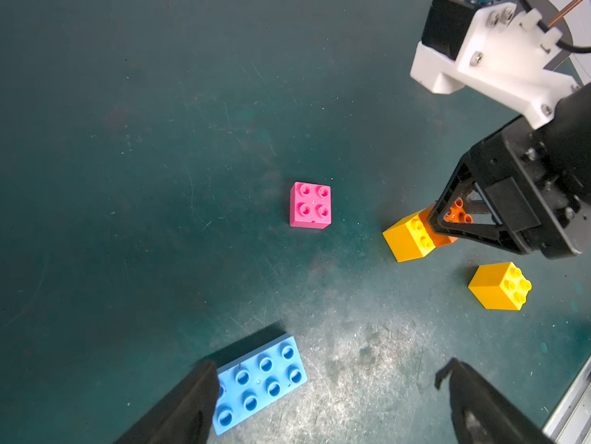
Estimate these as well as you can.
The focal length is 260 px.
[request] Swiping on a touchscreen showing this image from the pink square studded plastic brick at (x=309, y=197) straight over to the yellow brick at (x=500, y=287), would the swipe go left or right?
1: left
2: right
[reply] 2: right
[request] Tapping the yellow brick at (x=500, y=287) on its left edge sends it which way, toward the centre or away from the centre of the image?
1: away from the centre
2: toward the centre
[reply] 1: away from the centre
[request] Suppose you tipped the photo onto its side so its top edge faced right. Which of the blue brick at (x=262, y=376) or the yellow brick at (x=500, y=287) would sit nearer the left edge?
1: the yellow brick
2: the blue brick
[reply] 2: the blue brick
